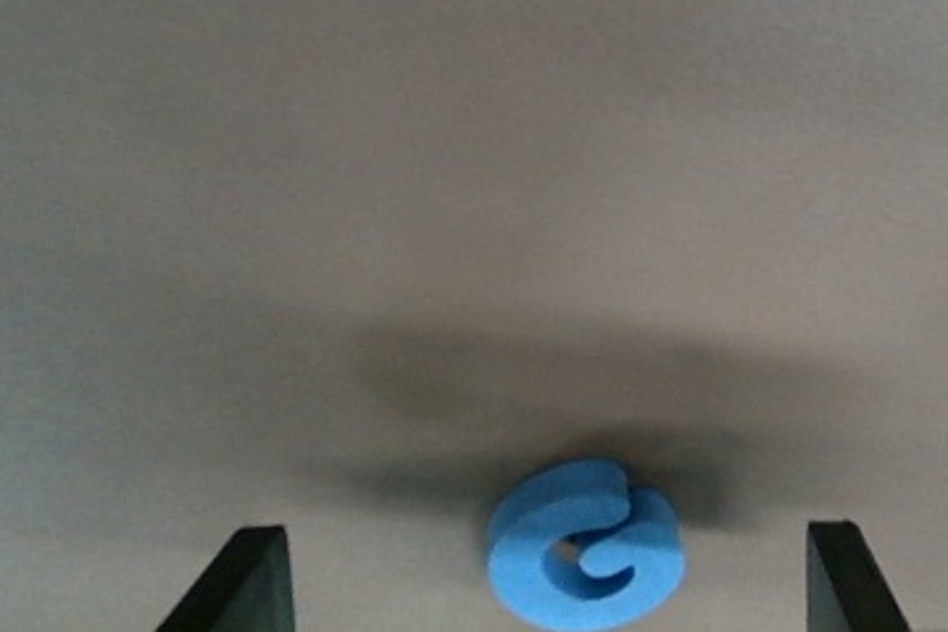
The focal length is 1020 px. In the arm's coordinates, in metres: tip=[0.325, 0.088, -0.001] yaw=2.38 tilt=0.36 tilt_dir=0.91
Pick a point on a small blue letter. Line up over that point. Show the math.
Small blue letter: at (583, 546)
Spot straight below the gripper: (549, 547)
Error right in the picture ≈ 0.006 m
Error up in the picture ≈ -0.002 m
Picture right, in the arm's axes = (cos(yaw), sin(yaw)) = (cos(2.38), sin(2.38)) = (-0.724, 0.690)
Picture up, in the arm's axes = (-sin(yaw), cos(yaw)) = (-0.690, -0.724)
Move = error right × picture right + error up × picture up = 0.006 × (-0.724, 0.690) + (-0.002) × (-0.690, -0.724) = (-0.003, 0.006) m
New position = tip + move = (0.325, 0.088) + (-0.003, 0.006) = (0.322, 0.094) m
Distance to move = √((-0.003)² + 0.006²) = 0.007 m
Lined up already (within 0.02 m)? 0.007 < 0.02, so yes
